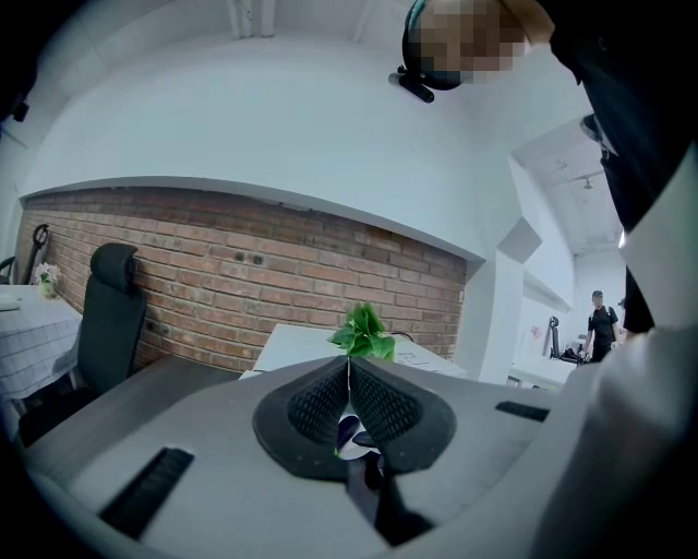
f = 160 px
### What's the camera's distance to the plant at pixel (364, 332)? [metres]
~0.344 metres

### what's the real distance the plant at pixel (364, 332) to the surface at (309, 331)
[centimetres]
~18.1 centimetres

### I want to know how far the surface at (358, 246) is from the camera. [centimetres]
~68.0 centimetres

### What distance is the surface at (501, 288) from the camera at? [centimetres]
~69.6 centimetres

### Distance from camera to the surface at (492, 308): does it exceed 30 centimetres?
yes

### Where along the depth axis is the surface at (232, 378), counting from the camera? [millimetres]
~464 millimetres

